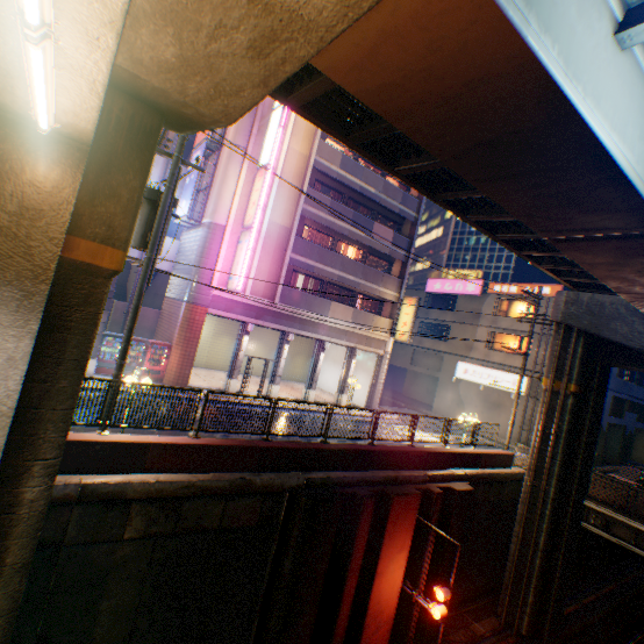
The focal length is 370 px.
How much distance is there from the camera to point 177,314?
20.5 m

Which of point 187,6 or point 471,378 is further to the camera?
point 471,378

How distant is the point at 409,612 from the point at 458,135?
16084 mm

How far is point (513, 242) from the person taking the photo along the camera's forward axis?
550 inches

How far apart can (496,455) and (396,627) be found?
8.72 meters

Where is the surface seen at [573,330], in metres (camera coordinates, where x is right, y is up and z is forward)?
(11.41, -0.36, 17.43)

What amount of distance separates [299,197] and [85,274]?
18262 mm

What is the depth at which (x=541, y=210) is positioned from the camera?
283 inches

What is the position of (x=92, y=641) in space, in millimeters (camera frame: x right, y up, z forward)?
(-5312, -7334, 8636)

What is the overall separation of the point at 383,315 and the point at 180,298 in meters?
15.5

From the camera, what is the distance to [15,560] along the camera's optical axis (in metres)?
5.65

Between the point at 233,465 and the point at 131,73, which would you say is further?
the point at 233,465

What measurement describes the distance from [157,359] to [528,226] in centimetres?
1817

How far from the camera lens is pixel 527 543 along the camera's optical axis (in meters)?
17.6

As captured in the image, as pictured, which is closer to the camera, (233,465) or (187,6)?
(187,6)

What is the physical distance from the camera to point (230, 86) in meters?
4.03

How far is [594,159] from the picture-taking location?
17.3 ft

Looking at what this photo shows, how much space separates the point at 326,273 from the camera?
24.2 meters

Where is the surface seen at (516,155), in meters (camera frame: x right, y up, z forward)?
(2.89, 2.50, 5.58)

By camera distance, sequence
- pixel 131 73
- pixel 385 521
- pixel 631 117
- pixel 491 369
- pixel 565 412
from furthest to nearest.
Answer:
pixel 491 369
pixel 565 412
pixel 385 521
pixel 631 117
pixel 131 73

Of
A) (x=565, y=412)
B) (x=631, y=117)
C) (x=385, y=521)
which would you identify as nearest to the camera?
(x=631, y=117)

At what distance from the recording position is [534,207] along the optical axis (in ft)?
23.3

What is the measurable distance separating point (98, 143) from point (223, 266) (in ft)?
48.9
